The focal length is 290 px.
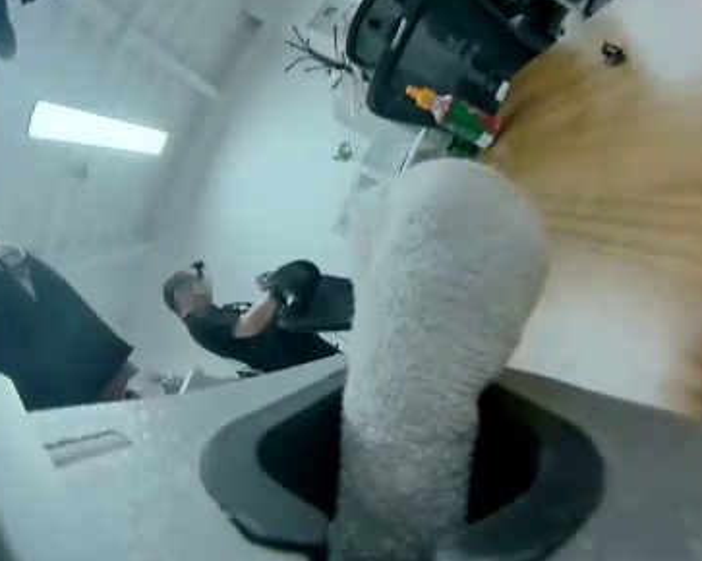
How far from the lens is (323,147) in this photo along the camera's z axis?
262.0 centimetres

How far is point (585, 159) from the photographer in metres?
0.20

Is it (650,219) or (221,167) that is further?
(221,167)

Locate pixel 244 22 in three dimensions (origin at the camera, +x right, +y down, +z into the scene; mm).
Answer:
(-1288, -2637, 2364)

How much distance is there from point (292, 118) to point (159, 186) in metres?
1.70

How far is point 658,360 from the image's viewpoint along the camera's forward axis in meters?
0.10

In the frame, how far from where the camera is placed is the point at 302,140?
2.63m

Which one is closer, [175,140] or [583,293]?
[583,293]

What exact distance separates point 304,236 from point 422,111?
2216mm

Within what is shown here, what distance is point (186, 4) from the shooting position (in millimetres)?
1645

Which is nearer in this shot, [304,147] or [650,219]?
[650,219]

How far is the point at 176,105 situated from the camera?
2401mm

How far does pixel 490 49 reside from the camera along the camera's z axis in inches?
24.62

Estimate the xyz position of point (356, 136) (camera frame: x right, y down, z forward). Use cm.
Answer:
(2.1, -133.6, 253.4)

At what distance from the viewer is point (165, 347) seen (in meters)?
3.53

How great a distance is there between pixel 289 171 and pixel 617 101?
2.86 m

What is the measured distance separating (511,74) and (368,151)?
1.09 meters
